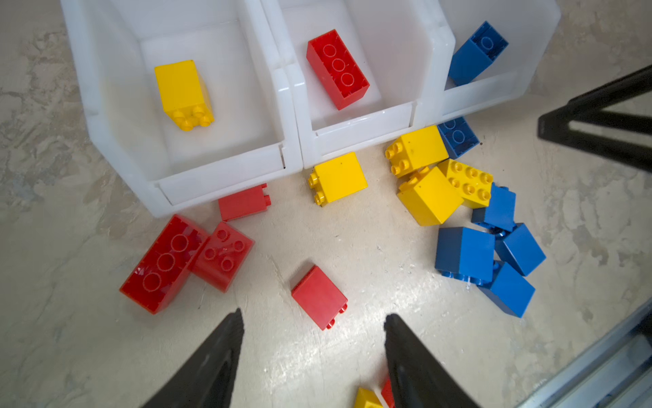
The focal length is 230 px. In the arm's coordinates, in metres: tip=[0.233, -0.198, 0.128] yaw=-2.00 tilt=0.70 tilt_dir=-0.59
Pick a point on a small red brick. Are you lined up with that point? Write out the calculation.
Small red brick: at (317, 294)
Going straight down, the gripper lands at: (302, 291)
Offset right in the picture ≈ 0.011 m
Offset up in the picture ≈ -0.003 m
Picture right, in the arm's axes = (cos(yaw), sin(yaw)) = (cos(-2.00), sin(-2.00)) = (-0.416, -0.909)
Picture up, in the arm's axes = (-sin(yaw), cos(yaw)) = (0.909, -0.416)
Move = offset right * picture right + offset up * picture up = 0.011 * (-0.416, -0.909) + (-0.003) * (0.909, -0.416) = (-0.007, -0.009) m
Goal = tip + move = (0.233, -0.198) + (-0.007, -0.009) = (0.226, -0.207) m
Length of the move = sqrt((-0.007)^2 + (-0.009)^2) = 0.011 m
Lined up (within 0.02 m)? 0.011 < 0.02, so yes
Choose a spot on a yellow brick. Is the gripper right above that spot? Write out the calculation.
Yellow brick: at (183, 94)
Going straight down, the gripper lands at: (302, 291)
Offset right in the picture ≈ -0.099 m
Offset up in the picture ≈ 0.146 m
Picture right, in the arm's axes = (cos(yaw), sin(yaw)) = (cos(-2.00), sin(-2.00)) = (-0.416, -0.909)
Picture up, in the arm's axes = (-sin(yaw), cos(yaw)) = (0.909, -0.416)
Move = offset right * picture right + offset up * picture up = -0.099 * (-0.416, -0.909) + 0.146 * (0.909, -0.416) = (0.174, 0.029) m
Goal = tip + move = (0.233, -0.198) + (0.174, 0.029) = (0.407, -0.169) m
Length of the move = sqrt(0.174^2 + 0.029^2) = 0.176 m
Lined up (within 0.02 m)? 0.176 >= 0.02, so no
